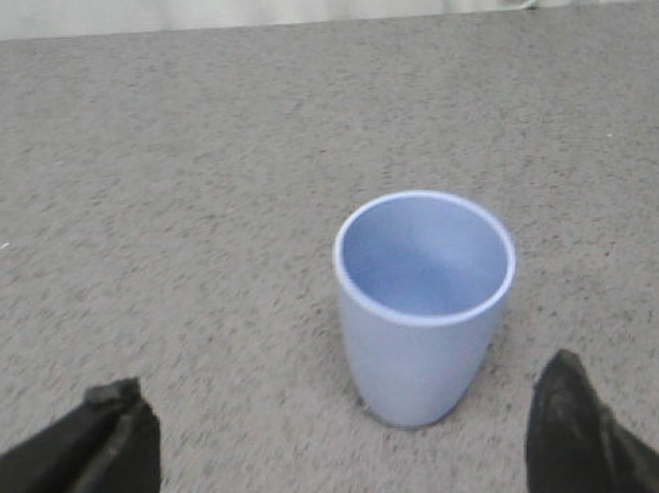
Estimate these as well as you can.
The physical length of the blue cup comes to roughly 0.118 m.
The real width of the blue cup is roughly 0.069 m.
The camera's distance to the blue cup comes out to 0.359 m.
